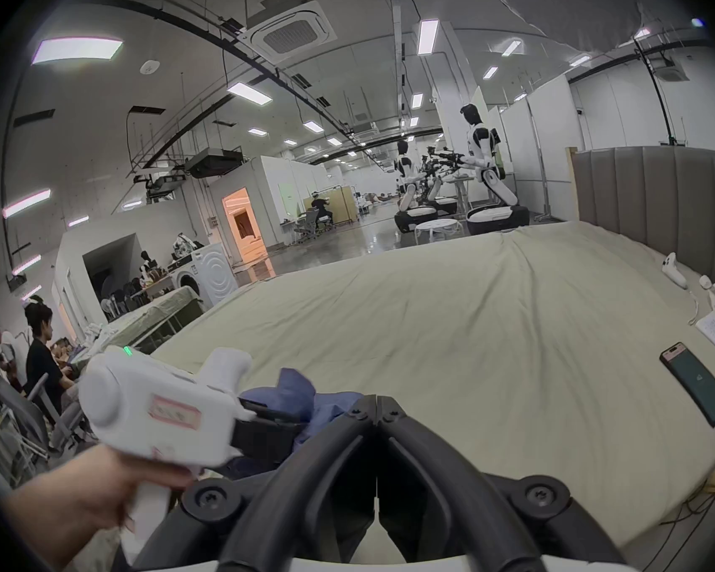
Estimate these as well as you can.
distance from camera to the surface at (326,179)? It's about 7.891m away.
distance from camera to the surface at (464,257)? It's about 0.767m away.
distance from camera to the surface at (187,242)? It's about 2.508m away.
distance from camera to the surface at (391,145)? It's about 7.366m away.
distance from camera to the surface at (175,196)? It's about 6.216m away.
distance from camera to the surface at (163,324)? It's about 1.571m away.
